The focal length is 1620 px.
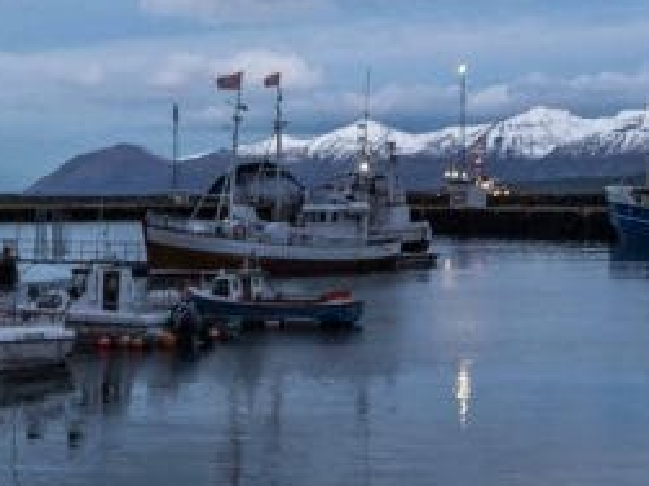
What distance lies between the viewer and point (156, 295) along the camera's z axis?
5367 cm

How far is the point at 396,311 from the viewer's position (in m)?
66.0

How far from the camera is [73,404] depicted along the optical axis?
3861cm

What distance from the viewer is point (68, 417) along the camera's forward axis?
36580 mm

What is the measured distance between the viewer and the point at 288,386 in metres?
41.5

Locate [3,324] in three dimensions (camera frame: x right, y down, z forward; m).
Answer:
(-8.64, 2.17, 45.32)

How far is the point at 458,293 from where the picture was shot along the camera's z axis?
250 feet

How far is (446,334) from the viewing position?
55.6m

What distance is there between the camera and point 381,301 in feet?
236

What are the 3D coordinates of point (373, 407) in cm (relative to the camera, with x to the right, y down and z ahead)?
(116, 378, 3782)

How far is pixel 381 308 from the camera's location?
2656 inches

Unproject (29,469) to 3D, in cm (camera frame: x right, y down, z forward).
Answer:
(-524, 403, 3005)
